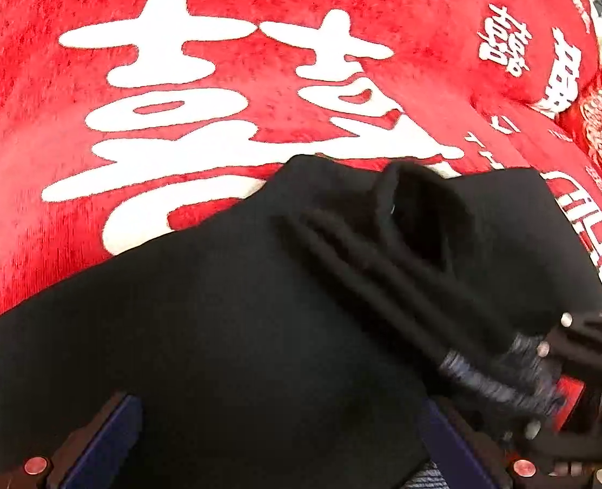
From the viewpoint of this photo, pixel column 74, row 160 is 19.3 centimeters away.
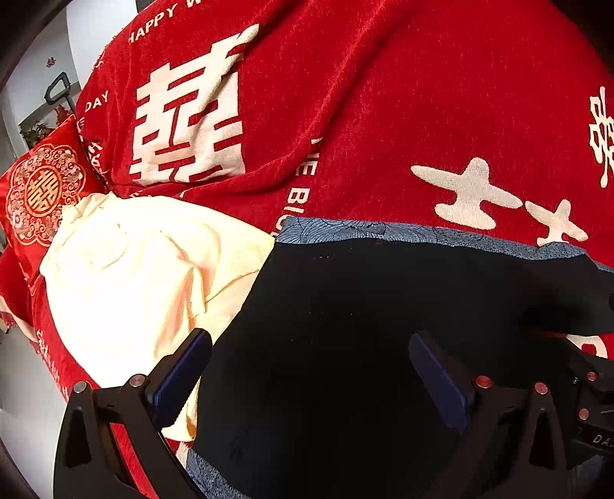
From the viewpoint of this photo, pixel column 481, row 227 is 27.4 centimeters away.
